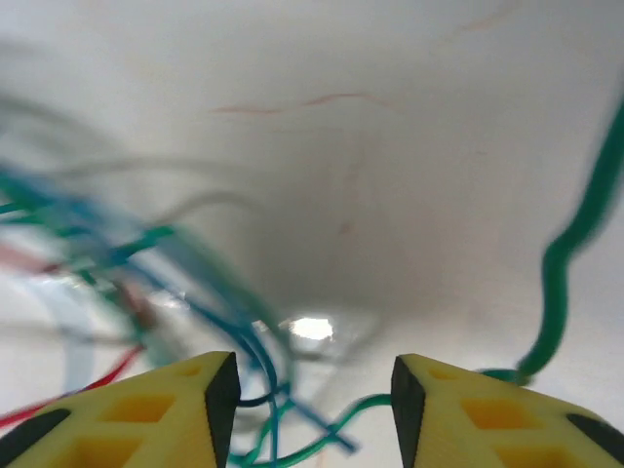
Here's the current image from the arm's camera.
- range to the point at <147, 316>: 0.111 metres
- camera-to-point at <483, 285> distance: 0.115 metres
- Distance (the point at <483, 285>, the point at <147, 316>): 0.100 metres
- shallower of the point at <539, 271> and the point at <60, 106>: the point at <60, 106>
